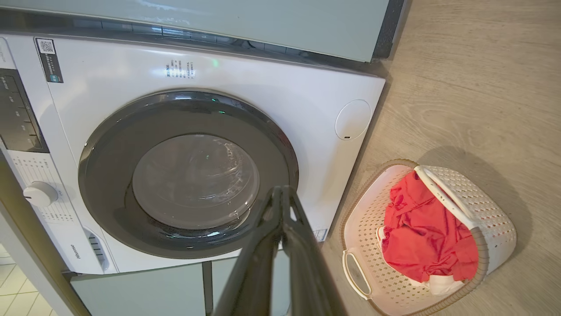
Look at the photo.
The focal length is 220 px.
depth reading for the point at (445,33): 17 inches
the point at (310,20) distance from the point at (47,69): 19 inches
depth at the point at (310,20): 17 inches
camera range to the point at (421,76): 19 inches
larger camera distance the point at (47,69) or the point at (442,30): the point at (442,30)
